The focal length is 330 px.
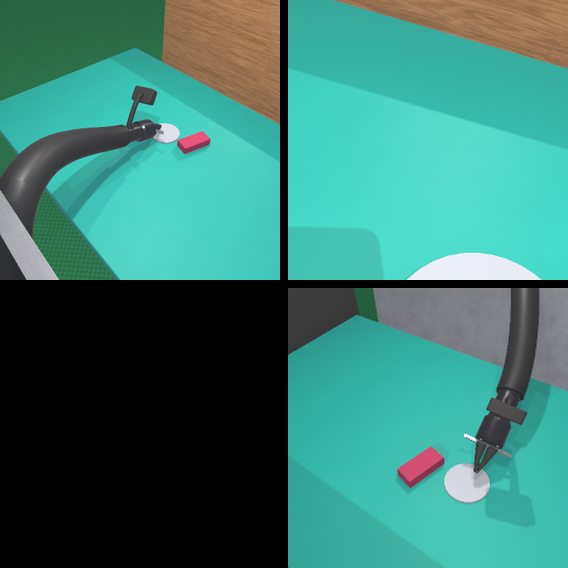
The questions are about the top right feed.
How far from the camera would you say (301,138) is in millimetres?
227

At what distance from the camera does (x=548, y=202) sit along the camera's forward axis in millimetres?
208

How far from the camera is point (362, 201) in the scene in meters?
0.19

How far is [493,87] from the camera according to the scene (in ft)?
1.02

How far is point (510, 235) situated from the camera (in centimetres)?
18.4

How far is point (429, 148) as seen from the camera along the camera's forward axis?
0.770 feet

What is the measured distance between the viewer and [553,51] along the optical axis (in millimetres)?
554
